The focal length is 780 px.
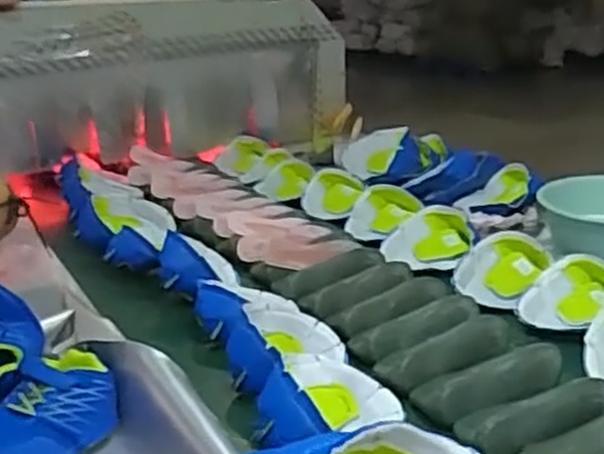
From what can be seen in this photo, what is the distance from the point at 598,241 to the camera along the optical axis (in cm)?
140.5

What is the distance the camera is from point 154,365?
3.038 feet

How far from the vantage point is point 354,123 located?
2.405 m

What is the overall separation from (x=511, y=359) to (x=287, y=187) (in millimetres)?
1072

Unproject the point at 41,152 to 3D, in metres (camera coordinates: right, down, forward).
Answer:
(-0.718, -0.204, 2.163)

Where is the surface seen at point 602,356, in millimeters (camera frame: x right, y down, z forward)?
(437, 188, 1112)

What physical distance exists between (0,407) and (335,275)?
0.656 metres

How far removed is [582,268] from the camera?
132.3cm

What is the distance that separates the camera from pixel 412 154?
2121mm

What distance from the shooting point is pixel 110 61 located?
2.153 m

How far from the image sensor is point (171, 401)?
89.9 centimetres

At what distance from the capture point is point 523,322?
125.7 centimetres

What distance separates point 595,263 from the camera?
1.317 metres

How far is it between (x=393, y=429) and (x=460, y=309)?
89.8cm

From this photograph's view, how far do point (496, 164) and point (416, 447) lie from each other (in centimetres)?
160.0

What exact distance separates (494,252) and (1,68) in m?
1.328

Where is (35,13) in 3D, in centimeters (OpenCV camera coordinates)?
(-68.8, -54.9, 204.2)

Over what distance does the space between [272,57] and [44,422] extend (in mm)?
1702
